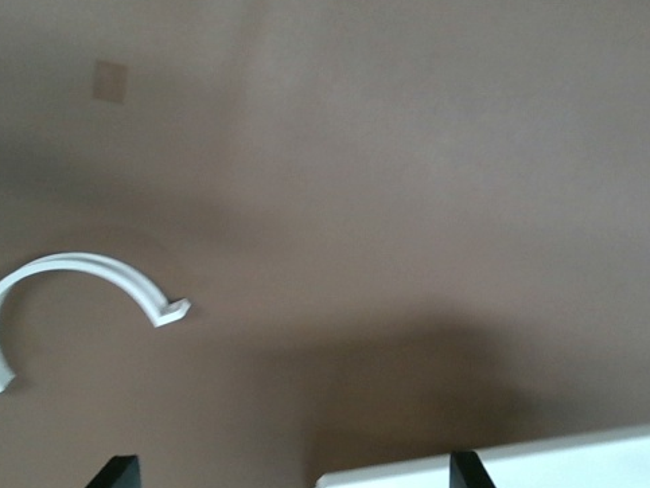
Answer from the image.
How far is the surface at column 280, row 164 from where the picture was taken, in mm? 441
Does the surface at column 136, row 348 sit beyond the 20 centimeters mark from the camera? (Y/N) Y
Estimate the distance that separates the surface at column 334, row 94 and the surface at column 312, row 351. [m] 0.234
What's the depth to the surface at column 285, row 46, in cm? 41.7
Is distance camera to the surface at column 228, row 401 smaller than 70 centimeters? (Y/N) Y
